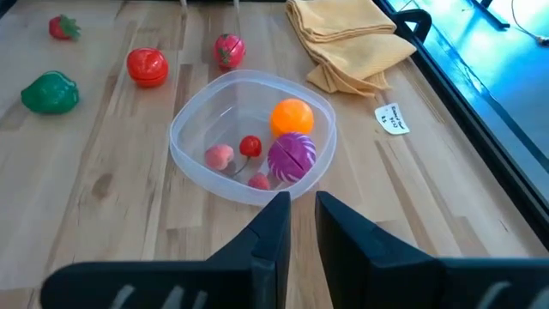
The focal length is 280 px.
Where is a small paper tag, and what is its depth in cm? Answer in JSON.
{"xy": [388, 112], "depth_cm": 41.5}
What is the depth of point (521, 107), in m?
2.155
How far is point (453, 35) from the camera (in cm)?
283.6
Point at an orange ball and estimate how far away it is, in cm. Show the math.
Position in the image: (292, 119)
Opposite edges: (270, 118), (312, 115)
Span in pixels = sqrt((312 - 270)^2 + (118 - 115)^2) = 42 px
True span: about 5.1 cm
Distance from the camera = focal length * true span / span in pixels = 280 * 5.1 / 42 = 34.0 cm
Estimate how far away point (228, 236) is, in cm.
28.3
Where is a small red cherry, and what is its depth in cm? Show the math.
Position in the image: (250, 144)
Opposite edges: (239, 146), (261, 146)
Span in pixels = 261 - 239 = 22 px
True span: about 2.5 cm
Distance from the camera = focal length * true span / span in pixels = 280 * 2.5 / 22 = 31.8 cm
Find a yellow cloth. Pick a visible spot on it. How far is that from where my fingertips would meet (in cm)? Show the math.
Where the fingertips would meet: at (306, 204), depth: about 10.9 cm
Yellow cloth: at (344, 28), depth: about 52.8 cm
Forward = object depth - fingertip depth = 52.8 - 10.9 = 41.9 cm
Right of the fingertips: about 11.3 cm
Down from the fingertips: about -26.3 cm
Total distance = sqrt(forward^2 + right^2 + down^2) = sqrt(41.9^2 + 11.3^2 + (-26.3)^2) = 50.7 cm
